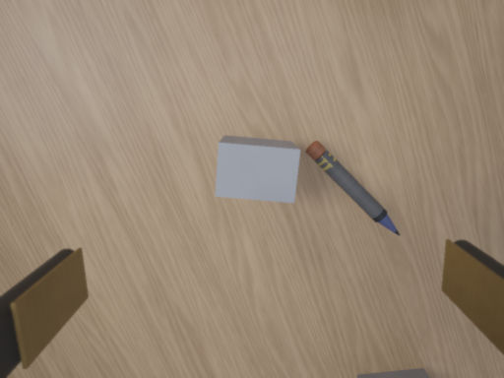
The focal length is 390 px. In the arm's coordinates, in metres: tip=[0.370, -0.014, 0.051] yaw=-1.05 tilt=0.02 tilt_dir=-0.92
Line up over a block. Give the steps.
Block: pixel (257, 168)
Going straight down, the gripper lands at: (256, 194)
Error right in the picture ≈ 0.000 m
Error up in the picture ≈ 0.015 m
Picture right, in the arm's axes = (cos(yaw), sin(yaw)) = (cos(-1.05), sin(-1.05)) = (0.498, -0.867)
Picture up, in the arm's axes = (-sin(yaw), cos(yaw)) = (0.867, 0.498)
Move = error right × picture right + error up × picture up = 0.000 × (0.498, -0.867) + 0.015 × (0.867, 0.498) = (0.013, 0.007) m
Target = tip + move = (0.370, -0.014) + (0.013, 0.007) = (0.383, -0.007) m
Distance to move = √(0.013² + 0.007²) = 0.015 m
Lined up before moving (within 0.02 m)? 0.015 < 0.02, so yes
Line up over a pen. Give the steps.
Pen: pixel (349, 185)
Going straight down, the gripper lands at: (256, 194)
Error right in the picture ≈ 0.060 m
Error up in the picture ≈ -0.004 m
Picture right, in the arm's axes = (cos(yaw), sin(yaw)) = (cos(-1.05), sin(-1.05)) = (0.498, -0.867)
Picture up, in the arm's axes = (-sin(yaw), cos(yaw)) = (0.867, 0.498)
Move = error right × picture right + error up × picture up = 0.060 × (0.498, -0.867) + (-0.004) × (0.867, 0.498) = (0.026, -0.054) m
Target = tip + move = (0.370, -0.014) + (0.026, -0.054) = (0.396, -0.068) m
Distance to move = √(0.026² + (-0.054)²) = 0.060 m
Lined up before moving (within 0.02 m)? 0.060 ≥ 0.02, so no
